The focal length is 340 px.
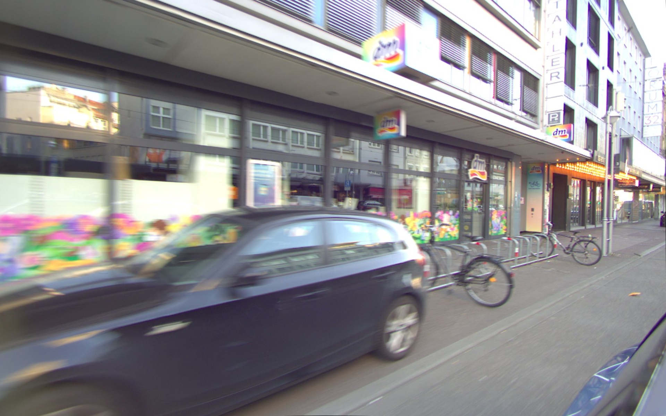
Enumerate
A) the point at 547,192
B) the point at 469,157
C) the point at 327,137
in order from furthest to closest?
the point at 547,192 → the point at 469,157 → the point at 327,137

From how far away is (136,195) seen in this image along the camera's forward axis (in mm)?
5400

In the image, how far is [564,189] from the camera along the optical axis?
19.4 m

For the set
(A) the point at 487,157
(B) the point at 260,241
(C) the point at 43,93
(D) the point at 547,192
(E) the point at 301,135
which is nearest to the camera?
(B) the point at 260,241

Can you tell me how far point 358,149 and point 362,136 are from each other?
2587 mm

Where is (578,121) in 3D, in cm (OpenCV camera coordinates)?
(1388, -440, 1911)

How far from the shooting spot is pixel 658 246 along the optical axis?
13.0 meters

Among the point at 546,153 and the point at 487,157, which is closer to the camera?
the point at 487,157

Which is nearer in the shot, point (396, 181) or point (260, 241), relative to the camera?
point (260, 241)

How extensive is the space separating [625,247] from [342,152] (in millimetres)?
11191

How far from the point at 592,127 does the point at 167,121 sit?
25618 mm

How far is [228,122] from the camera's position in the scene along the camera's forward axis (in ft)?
20.9

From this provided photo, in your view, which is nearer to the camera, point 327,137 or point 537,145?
point 327,137

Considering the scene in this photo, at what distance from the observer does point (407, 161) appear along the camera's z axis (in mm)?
10567

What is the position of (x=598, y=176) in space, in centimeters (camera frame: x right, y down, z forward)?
(1799, -177, 2292)

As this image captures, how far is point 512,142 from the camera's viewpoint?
39.8ft

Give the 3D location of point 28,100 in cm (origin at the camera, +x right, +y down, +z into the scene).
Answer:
(-506, -169, 581)

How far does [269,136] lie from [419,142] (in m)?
4.31

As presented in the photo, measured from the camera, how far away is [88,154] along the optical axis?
13.5 m

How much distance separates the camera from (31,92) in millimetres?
5446

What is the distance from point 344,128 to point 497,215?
27.6ft

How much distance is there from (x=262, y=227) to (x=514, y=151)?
46.2ft

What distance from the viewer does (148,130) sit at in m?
8.46
